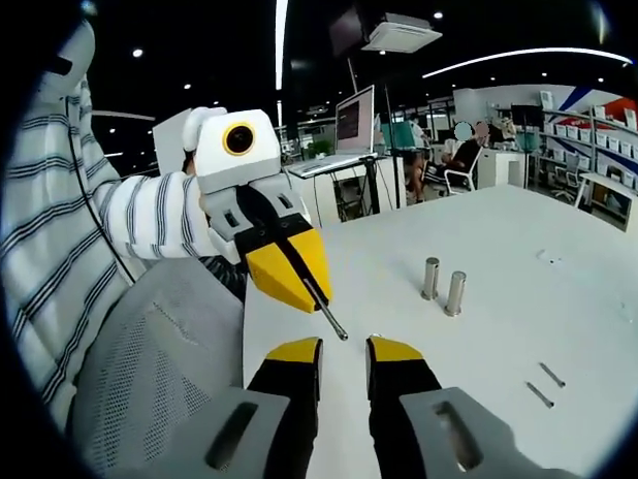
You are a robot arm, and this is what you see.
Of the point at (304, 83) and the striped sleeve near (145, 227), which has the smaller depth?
the striped sleeve near (145, 227)
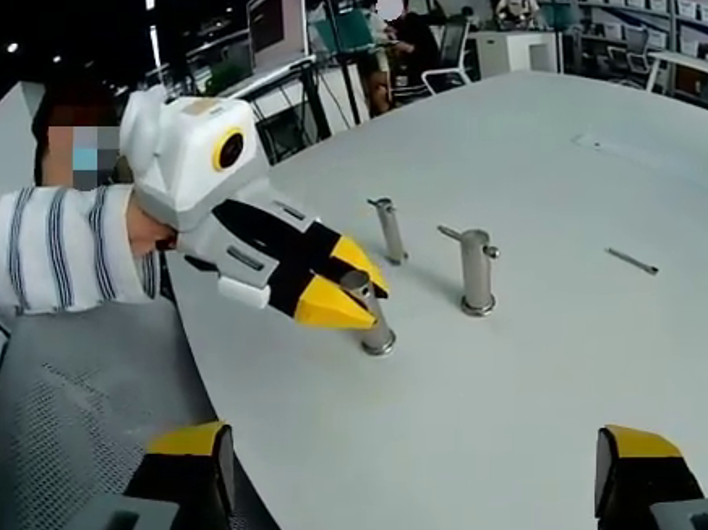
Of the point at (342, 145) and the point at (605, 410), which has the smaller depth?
the point at (605, 410)
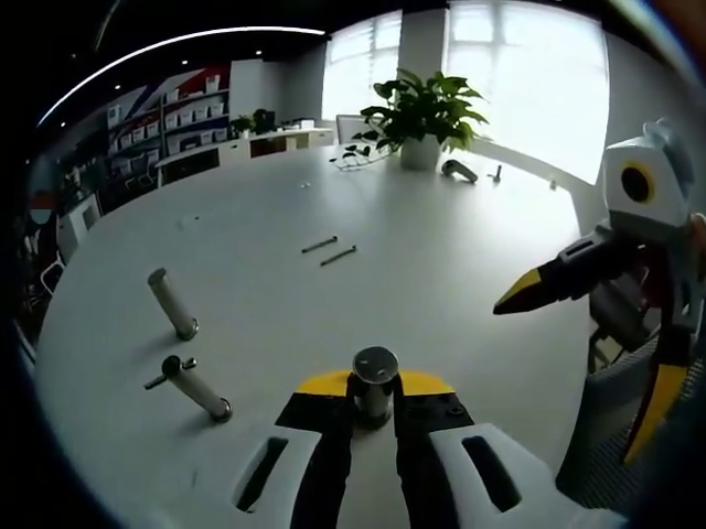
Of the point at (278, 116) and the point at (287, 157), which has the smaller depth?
the point at (287, 157)
